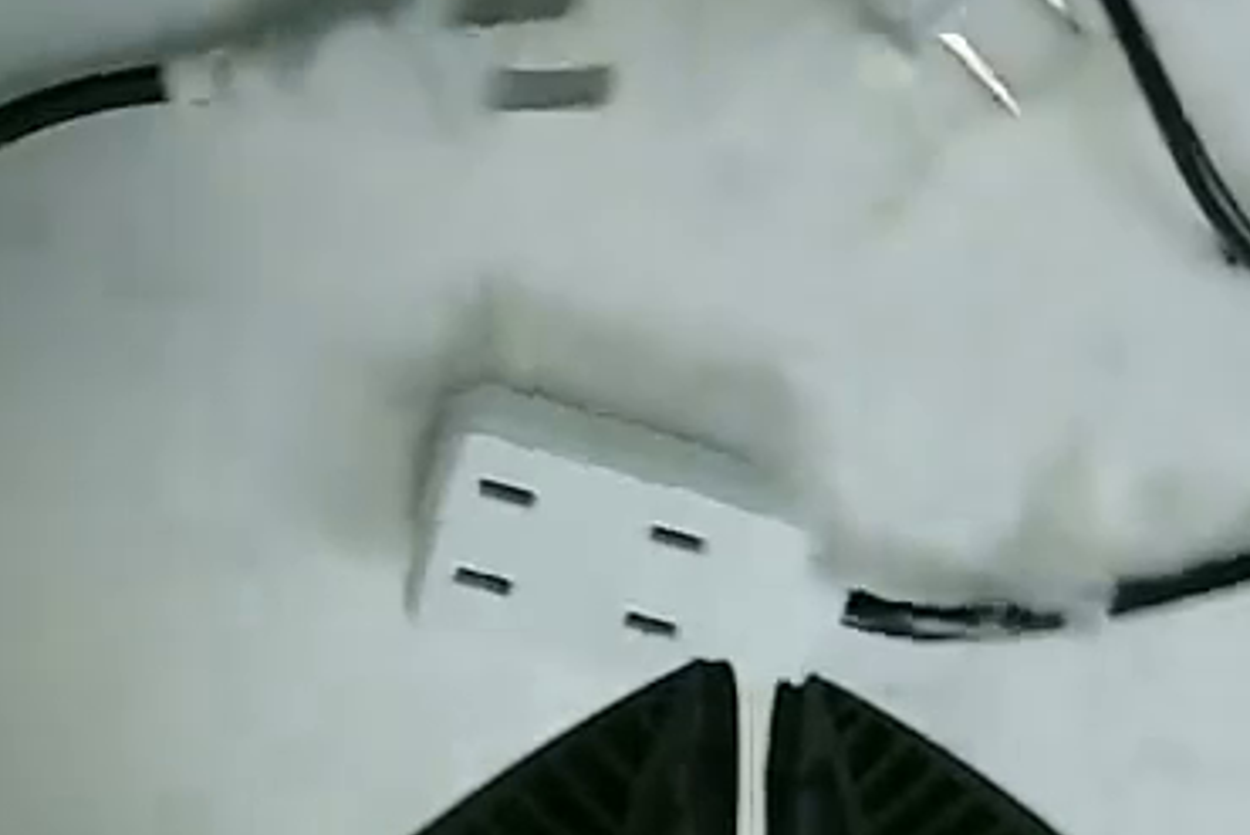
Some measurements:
(1) How wide does the white plug at (582, 529) measure?
Solution: 1.2 inches
(2) how long the white plug at (582, 529) in real life
Solution: 2.1 inches
(3) Tell me the distance from the viewpoint to the white plug at (582, 529).
Solution: 8.1 inches
